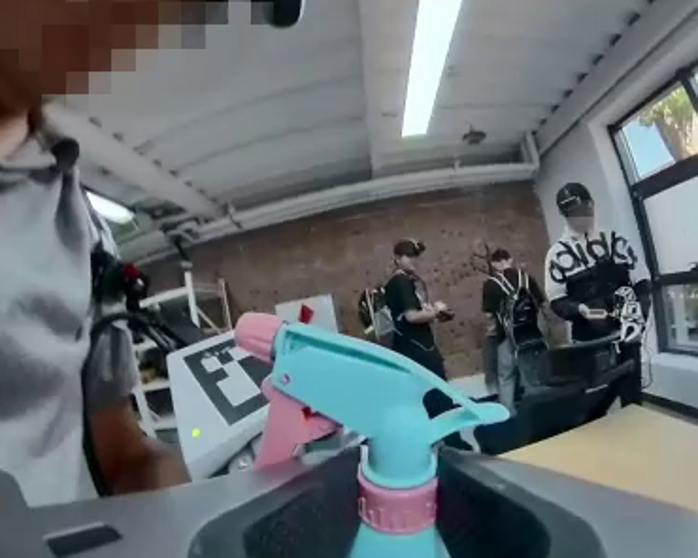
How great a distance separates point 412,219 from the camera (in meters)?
3.259

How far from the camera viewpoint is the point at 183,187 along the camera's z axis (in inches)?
107.10

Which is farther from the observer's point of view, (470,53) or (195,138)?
(195,138)

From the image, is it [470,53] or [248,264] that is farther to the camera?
[248,264]

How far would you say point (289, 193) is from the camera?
3.367 m

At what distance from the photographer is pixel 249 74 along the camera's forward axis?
68.36 inches

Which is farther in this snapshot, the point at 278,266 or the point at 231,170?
the point at 278,266

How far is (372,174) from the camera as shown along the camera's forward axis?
3.251 metres

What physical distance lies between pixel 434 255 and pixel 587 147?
1959 mm

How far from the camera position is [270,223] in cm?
337.9

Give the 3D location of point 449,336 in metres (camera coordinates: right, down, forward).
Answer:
(1.152, 0.659, 3.083)

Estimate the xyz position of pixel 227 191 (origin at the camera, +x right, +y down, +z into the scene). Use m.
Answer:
(-1.388, -0.997, 3.170)

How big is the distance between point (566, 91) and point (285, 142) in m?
2.638

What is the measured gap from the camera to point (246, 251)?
11.383 ft

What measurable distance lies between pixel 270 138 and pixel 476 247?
8.052ft

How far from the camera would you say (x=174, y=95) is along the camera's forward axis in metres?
1.739

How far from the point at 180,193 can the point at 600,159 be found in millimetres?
4000

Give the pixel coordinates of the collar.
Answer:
(397, 508)
